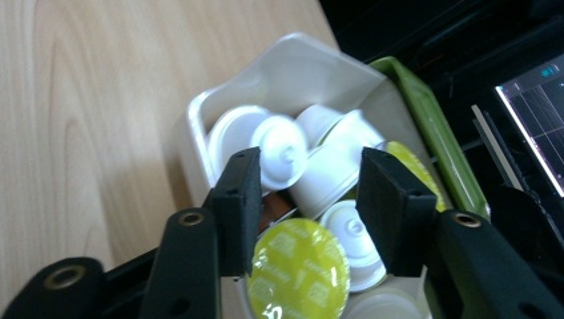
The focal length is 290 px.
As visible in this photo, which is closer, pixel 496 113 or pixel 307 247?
pixel 307 247

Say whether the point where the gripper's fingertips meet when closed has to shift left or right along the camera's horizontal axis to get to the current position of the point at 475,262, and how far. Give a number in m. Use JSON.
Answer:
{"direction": "right", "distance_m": 0.027}

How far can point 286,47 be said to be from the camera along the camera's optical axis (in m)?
0.140

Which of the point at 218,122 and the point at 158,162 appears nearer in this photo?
the point at 218,122

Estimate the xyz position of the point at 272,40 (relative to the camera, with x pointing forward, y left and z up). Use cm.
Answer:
(38.4, 1.3, 15.8)

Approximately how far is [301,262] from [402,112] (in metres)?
0.138

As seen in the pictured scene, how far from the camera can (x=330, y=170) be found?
0.161 meters

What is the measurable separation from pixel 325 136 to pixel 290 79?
4.5 centimetres

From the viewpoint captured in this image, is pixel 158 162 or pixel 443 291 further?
pixel 158 162

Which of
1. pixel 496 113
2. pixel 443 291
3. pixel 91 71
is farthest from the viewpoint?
pixel 496 113

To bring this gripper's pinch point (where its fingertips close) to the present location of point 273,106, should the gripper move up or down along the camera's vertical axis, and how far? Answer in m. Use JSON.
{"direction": "up", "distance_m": 0.041}

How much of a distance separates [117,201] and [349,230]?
0.415 ft

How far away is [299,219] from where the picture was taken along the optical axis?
14.3 centimetres

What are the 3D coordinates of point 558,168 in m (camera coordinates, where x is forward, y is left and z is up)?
(1.434, -1.379, -0.045)

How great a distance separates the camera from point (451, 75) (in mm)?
1474

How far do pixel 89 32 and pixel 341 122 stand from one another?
6.98 inches

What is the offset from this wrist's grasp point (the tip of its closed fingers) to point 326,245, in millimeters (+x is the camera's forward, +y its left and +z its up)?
(32, -14, -37)

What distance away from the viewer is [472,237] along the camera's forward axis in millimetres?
60

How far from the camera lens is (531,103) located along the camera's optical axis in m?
1.385

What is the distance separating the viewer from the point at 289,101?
193 mm

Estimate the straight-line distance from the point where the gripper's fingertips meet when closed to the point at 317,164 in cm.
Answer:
5.2

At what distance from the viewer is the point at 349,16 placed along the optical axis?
1.372 meters

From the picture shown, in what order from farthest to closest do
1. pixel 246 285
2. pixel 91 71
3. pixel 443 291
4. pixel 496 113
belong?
pixel 496 113 > pixel 91 71 > pixel 246 285 > pixel 443 291

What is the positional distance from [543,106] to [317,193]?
68.98 inches

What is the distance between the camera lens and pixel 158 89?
0.211m

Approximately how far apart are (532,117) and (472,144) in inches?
11.51

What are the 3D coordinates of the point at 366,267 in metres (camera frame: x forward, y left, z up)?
(0.153, -0.045, -0.058)
